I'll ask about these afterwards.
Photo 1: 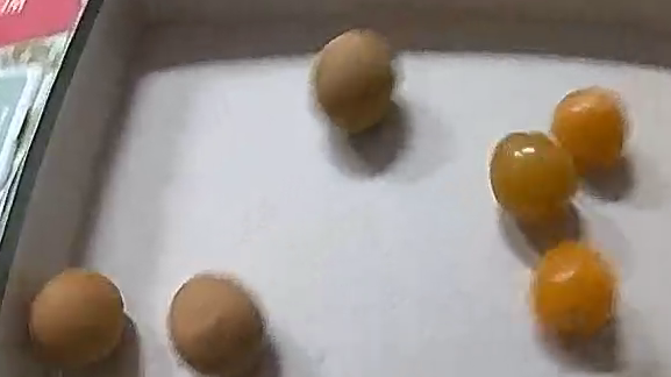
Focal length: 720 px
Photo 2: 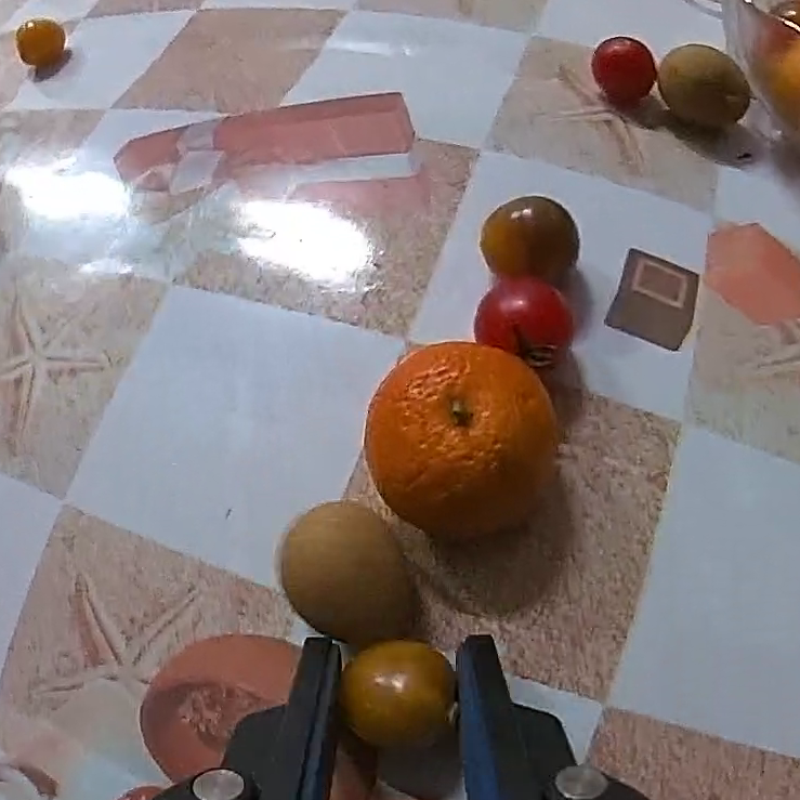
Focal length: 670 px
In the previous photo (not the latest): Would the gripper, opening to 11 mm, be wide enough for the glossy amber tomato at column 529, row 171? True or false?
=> False
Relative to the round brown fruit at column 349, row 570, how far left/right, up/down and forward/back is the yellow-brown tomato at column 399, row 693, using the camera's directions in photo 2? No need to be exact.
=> Right 9 mm, then down 21 mm, then back 4 mm
